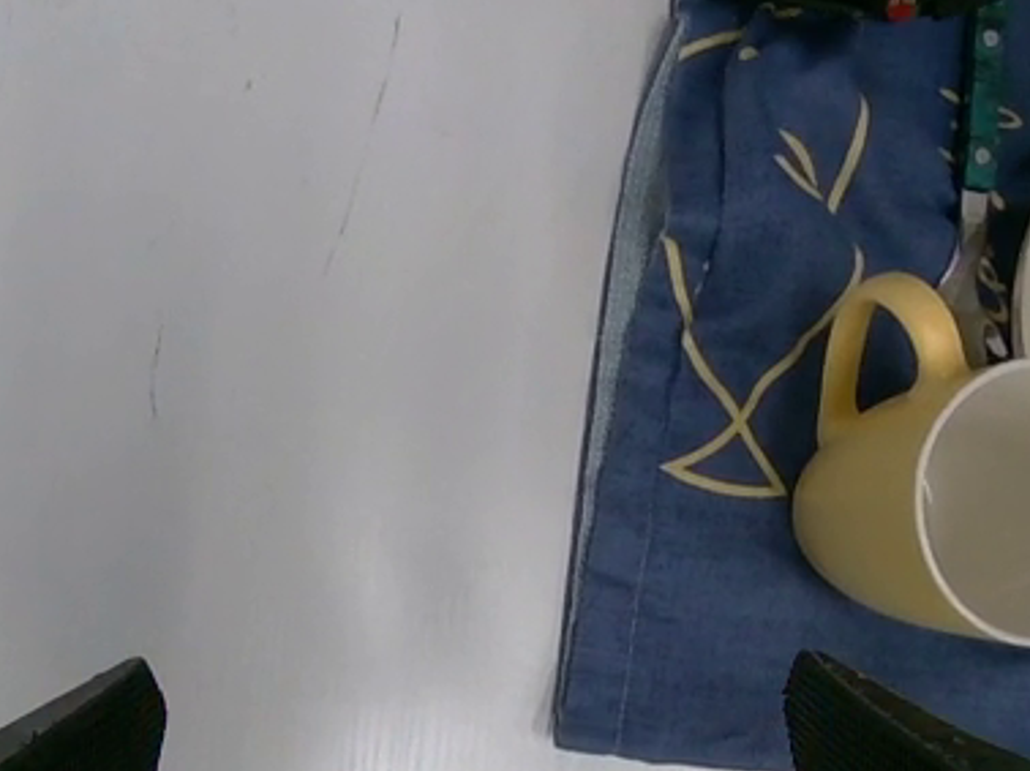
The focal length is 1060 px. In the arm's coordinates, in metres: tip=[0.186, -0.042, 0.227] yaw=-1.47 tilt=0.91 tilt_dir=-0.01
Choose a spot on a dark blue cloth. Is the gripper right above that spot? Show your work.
Dark blue cloth: pixel (767, 192)
Spot straight below the gripper: (391, 613)
Gap right in the picture ~ 0.135 m
Gap up in the picture ~ 0.149 m
Picture right, in the arm's axes = (cos(yaw), sin(yaw)) = (cos(-1.47), sin(-1.47)) = (0.101, -0.995)
Picture up, in the arm's axes = (-sin(yaw), cos(yaw)) = (0.995, 0.101)
Move = gap right * picture right + gap up * picture up = 0.135 * (0.101, -0.995) + 0.149 * (0.995, 0.101) = (0.162, -0.119) m
Goal = tip + move = (0.186, -0.042) + (0.162, -0.119) = (0.348, -0.161) m
Distance to move = sqrt(0.162**2 + (-0.119)**2) = 0.201 m
Lined up (within 0.02 m)? 0.201 >= 0.02, so no
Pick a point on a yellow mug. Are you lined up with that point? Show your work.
Yellow mug: pixel (993, 505)
Spot straight below the gripper: (391, 613)
Gap right in the picture ~ 0.194 m
Gap up in the picture ~ 0.035 m
Picture right, in the arm's axes = (cos(yaw), sin(yaw)) = (cos(-1.47), sin(-1.47)) = (0.101, -0.995)
Picture up, in the arm's axes = (-sin(yaw), cos(yaw)) = (0.995, 0.101)
Move = gap right * picture right + gap up * picture up = 0.194 * (0.101, -0.995) + 0.035 * (0.995, 0.101) = (0.054, -0.189) m
Goal = tip + move = (0.186, -0.042) + (0.054, -0.189) = (0.240, -0.231) m
Distance to move = sqrt(0.054**2 + (-0.189)**2) = 0.197 m
Lined up (within 0.02 m)? 0.197 >= 0.02, so no
